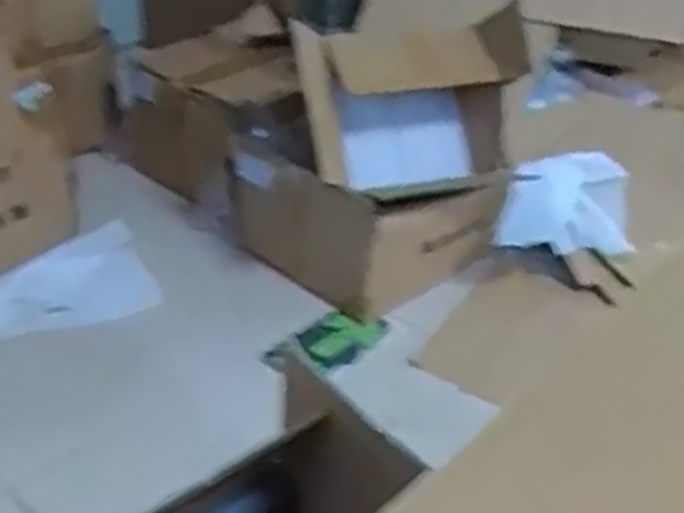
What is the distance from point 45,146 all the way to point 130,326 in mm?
385

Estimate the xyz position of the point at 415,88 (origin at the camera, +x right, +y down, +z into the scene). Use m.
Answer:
(0.144, -0.328, 1.822)

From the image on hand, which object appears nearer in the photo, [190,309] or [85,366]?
[85,366]

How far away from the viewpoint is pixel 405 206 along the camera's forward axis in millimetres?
1785

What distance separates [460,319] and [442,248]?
152mm

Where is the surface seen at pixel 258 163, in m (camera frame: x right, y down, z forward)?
(-0.174, -0.193, 1.936)

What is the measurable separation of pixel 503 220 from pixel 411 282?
238 mm

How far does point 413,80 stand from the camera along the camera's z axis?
5.932 ft

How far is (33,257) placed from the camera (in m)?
1.986

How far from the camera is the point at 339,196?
176.8 cm

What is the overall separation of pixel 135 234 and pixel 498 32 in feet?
2.889

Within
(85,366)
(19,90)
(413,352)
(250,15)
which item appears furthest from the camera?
(250,15)

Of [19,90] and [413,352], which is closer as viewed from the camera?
[413,352]

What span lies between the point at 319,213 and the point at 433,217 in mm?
226

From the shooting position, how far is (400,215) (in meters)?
1.802

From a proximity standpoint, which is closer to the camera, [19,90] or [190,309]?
[190,309]

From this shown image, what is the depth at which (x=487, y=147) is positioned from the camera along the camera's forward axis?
1.995 m

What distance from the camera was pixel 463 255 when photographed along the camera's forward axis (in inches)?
78.55

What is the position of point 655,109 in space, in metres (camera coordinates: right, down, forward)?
(0.734, -0.343, 2.187)

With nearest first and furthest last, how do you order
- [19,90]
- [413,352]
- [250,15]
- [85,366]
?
[85,366]
[413,352]
[19,90]
[250,15]

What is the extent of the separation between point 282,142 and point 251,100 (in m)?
0.300

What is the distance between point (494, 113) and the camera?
193.9 cm

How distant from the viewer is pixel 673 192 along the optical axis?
7.270 ft
